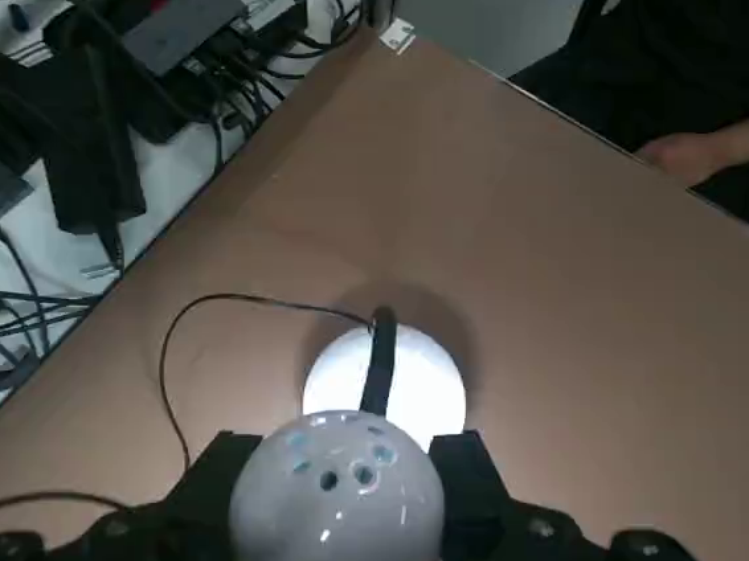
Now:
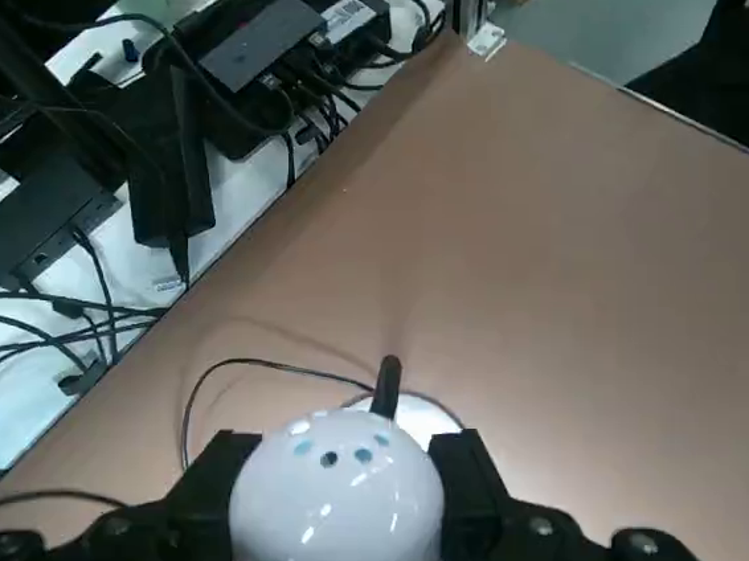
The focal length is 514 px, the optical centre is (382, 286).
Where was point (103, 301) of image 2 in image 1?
[27, 291]
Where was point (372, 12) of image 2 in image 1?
[291, 1]
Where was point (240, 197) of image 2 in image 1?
[167, 183]
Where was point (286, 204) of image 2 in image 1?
[217, 190]
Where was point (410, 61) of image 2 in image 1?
[331, 53]
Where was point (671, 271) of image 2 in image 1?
[559, 247]
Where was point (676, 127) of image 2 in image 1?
[560, 124]
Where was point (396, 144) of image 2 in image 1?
[321, 132]
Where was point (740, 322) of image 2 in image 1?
[610, 286]
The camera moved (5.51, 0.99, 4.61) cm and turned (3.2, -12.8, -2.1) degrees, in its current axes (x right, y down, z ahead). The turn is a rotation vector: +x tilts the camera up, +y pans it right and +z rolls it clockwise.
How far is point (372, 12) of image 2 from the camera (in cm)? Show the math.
Same point in image 1: (291, 1)
Lens distortion: small
Corrected for the turn = (291, 1) rotated by (-3.2, 12.8, 2.1) degrees = (417, 40)
Shift in x = 417 - 372 = 45 px
Pixels from centre = 417 - 382 = 35 px
Depth = (focal length · move right - pixels from centre · move ahead) / shift = (514 · 5.51 - 35 · 4.61) / 45 = (2832.14 - 161.35) / 45 = 2670.79 / 45 = 59.4 cm
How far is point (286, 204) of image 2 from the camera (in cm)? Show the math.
Same point in image 1: (217, 190)
Lens distortion: small
Corrected for the turn = (217, 190) rotated by (-3.2, 12.8, 2.1) degrees = (341, 219)
Shift in x = 341 - 286 = 55 px
Pixels from centre = 341 - 382 = -41 px
Depth = (focal length · move right - pixels from centre · move ahead) / shift = (514 · 5.51 - (-41) · 4.61) / 55 = (2832.14 - (-189.01)) / 55 = 3021.15 / 55 = 54.9 cm
